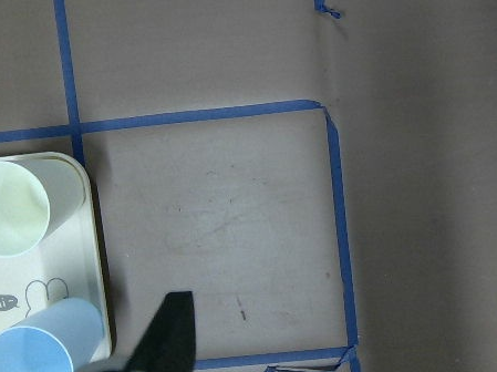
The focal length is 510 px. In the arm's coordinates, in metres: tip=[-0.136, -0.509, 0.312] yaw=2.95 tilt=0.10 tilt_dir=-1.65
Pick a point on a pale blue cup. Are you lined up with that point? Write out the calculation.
Pale blue cup: at (21, 350)
Spot straight below the gripper: (336, 173)
Error right in the picture ≈ -0.285 m
Error up in the picture ≈ -0.148 m
Picture right, in the arm's axes = (cos(yaw), sin(yaw)) = (cos(2.95), sin(2.95)) = (-0.982, 0.190)
Picture up, in the arm's axes = (-sin(yaw), cos(yaw)) = (-0.190, -0.982)
Move = error right × picture right + error up × picture up = -0.285 × (-0.982, 0.190) + (-0.148) × (-0.190, -0.982) = (0.308, 0.091) m
Goal = tip + move = (-0.136, -0.509) + (0.308, 0.091) = (0.172, -0.418) m
Length of the move = √(0.308² + 0.091²) = 0.321 m
Lined up (within 0.02 m)? 0.321 ≥ 0.02, so no
